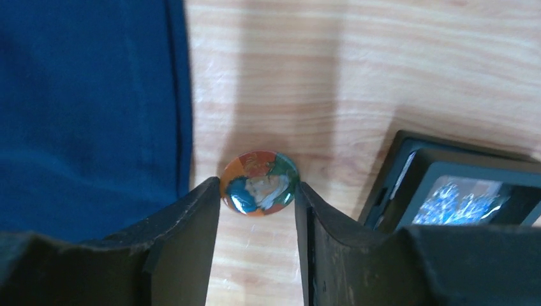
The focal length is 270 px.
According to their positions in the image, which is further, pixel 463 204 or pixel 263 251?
pixel 263 251

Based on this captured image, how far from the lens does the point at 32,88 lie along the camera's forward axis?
0.134 meters

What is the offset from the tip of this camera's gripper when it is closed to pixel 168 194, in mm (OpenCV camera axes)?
(-52, 7, 10)

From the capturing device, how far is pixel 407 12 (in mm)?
110

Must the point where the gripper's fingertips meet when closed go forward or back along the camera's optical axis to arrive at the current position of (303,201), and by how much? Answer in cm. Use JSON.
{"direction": "back", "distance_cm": 3.8}

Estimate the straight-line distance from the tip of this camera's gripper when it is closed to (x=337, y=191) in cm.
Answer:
4.5

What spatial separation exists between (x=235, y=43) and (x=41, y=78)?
0.097 metres

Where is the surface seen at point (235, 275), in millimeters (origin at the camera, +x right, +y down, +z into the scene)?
(-23, 88, 192)

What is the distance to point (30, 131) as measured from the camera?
0.457ft

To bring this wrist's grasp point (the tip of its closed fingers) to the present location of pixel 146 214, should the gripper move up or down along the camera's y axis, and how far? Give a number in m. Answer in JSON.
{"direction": "down", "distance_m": 0.021}

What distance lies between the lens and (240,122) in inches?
5.44

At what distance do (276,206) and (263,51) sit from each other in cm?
7.8

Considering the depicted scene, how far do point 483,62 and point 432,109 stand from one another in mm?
27

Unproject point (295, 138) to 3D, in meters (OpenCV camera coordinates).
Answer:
(0.014, -0.006, 0.140)

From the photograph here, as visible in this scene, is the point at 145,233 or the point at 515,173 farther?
the point at 515,173

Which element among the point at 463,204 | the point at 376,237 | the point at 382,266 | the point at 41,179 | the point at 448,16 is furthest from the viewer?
the point at 41,179

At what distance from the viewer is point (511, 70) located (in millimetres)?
116

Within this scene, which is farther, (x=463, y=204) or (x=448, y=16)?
(x=463, y=204)

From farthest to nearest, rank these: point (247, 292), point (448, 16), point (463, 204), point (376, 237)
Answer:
point (247, 292), point (463, 204), point (448, 16), point (376, 237)

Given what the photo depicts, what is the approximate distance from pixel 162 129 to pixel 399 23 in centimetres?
11.9

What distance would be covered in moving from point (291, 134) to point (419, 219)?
79 mm

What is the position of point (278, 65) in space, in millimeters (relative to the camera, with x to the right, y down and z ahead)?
(5, -39, 124)

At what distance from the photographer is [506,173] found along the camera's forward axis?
0.112 meters

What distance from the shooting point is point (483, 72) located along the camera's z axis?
118mm

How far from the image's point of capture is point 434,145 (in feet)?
0.414

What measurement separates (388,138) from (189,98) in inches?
3.94

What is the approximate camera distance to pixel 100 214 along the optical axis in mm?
173
